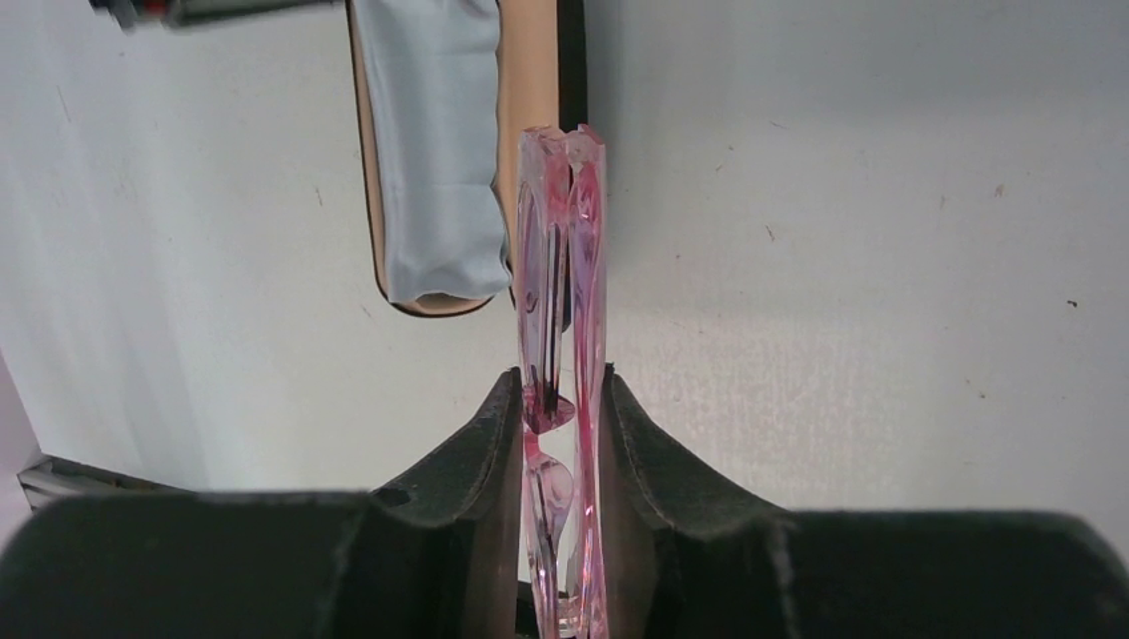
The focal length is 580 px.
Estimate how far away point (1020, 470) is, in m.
0.218
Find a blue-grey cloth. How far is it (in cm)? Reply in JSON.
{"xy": [429, 39], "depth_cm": 26.0}
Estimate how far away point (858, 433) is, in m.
0.239
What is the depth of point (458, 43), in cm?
26.0
